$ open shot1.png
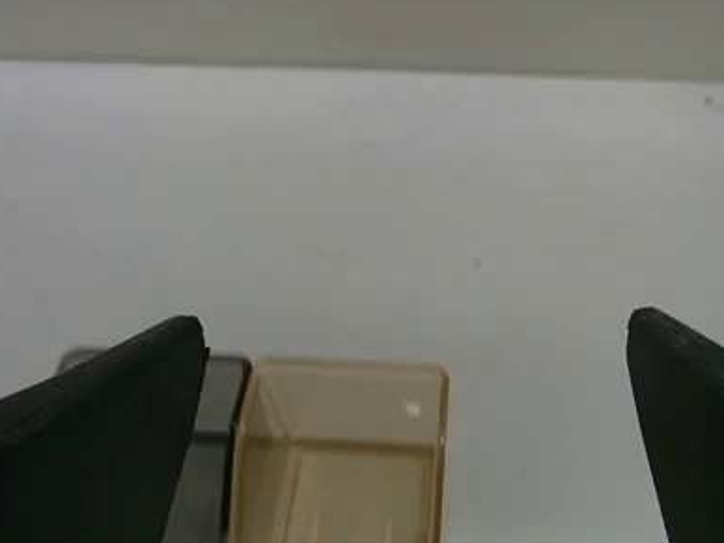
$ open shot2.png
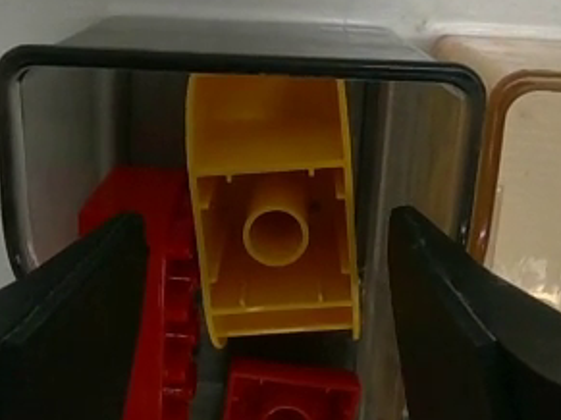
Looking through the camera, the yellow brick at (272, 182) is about 6.0 inches away.
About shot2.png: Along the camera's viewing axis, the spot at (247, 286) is 6.2 inches out.
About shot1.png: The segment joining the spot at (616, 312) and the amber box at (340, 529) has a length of 6.9 inches.
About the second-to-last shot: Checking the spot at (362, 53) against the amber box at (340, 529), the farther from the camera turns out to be the spot at (362, 53).
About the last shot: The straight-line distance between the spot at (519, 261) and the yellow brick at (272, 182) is 3.4 inches.
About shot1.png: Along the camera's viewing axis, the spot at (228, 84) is 20.5 inches out.
